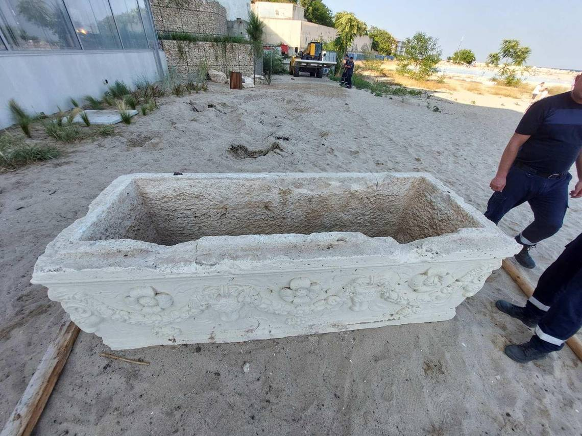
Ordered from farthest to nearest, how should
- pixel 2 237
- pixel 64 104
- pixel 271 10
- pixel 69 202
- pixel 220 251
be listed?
1. pixel 271 10
2. pixel 64 104
3. pixel 69 202
4. pixel 2 237
5. pixel 220 251

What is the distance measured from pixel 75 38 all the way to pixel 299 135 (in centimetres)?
492

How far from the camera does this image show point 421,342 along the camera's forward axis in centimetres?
157

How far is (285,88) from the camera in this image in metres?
9.05

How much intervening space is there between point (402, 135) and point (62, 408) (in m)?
6.29

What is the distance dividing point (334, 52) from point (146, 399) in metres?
18.1

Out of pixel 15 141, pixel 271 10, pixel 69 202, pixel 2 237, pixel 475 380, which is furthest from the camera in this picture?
pixel 271 10

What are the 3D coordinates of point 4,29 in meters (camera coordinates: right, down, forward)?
(-4.33, -2.85, 3.79)

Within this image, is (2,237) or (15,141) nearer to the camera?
(2,237)

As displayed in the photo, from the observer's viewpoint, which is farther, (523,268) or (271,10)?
(271,10)

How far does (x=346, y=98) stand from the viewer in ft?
27.6

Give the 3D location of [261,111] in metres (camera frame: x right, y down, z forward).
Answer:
(-0.71, -2.58, 6.07)

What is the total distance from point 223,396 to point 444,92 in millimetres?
15380

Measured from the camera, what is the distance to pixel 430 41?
14.2 metres

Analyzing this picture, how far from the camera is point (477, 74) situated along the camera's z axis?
19.7 metres

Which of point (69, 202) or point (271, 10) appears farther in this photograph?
point (271, 10)

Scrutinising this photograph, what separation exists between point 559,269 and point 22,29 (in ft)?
24.0

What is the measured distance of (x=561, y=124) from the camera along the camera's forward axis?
1556mm

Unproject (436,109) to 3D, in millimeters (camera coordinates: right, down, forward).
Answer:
(4702, -3491, 8102)

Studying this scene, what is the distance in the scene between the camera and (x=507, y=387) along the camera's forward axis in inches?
54.6

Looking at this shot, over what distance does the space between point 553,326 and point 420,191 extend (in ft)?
3.47

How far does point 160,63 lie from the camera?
811cm

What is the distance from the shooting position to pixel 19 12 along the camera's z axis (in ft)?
13.1
